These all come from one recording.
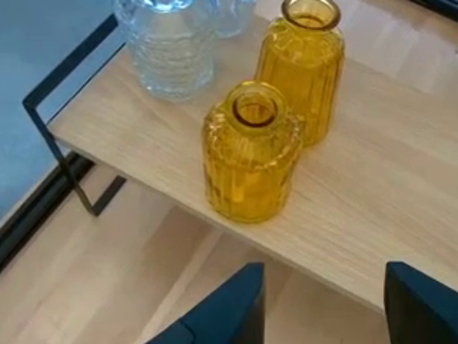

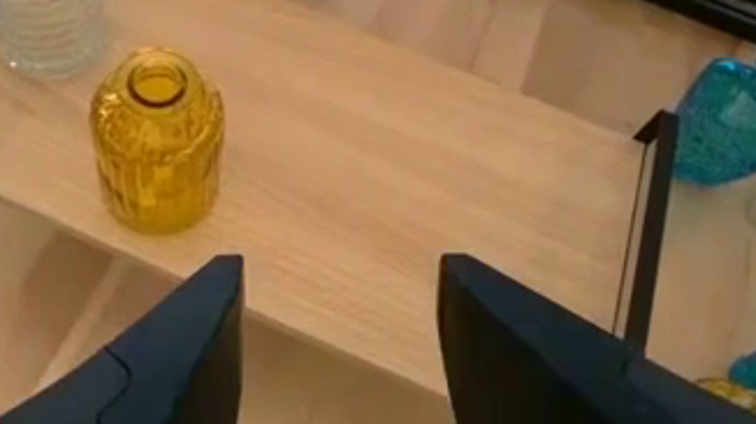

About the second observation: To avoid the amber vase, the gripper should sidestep right.
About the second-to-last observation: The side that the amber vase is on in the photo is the right.
